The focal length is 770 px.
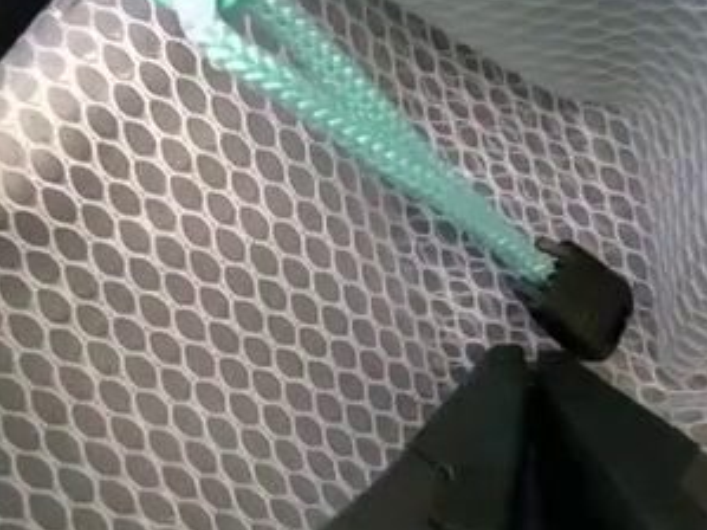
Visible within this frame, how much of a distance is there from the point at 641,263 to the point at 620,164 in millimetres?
17

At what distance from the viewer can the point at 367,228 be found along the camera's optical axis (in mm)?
114

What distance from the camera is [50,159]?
4.08 inches

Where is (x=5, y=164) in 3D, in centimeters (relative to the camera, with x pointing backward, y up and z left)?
(-10.2, 1.3, 4.3)

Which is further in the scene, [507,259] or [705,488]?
[507,259]

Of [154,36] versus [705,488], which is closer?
[705,488]

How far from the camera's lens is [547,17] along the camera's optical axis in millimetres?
111

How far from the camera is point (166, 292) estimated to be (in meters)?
0.107

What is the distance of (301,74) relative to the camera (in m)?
0.104

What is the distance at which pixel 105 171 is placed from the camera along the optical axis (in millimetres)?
106

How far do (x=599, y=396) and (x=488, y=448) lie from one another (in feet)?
0.066

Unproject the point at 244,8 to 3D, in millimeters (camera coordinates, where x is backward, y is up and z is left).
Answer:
(-102, 34, 14)

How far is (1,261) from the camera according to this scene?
0.103m

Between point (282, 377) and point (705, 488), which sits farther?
point (282, 377)

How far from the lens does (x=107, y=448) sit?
4.15 inches

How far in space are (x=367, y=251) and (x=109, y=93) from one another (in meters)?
0.041

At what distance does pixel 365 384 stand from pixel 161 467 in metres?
0.029

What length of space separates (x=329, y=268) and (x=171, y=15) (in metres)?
0.041

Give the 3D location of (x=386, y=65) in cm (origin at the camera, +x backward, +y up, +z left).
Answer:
(-11.6, 3.0, -0.5)

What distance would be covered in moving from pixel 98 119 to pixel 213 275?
0.025m

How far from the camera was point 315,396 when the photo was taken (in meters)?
0.110
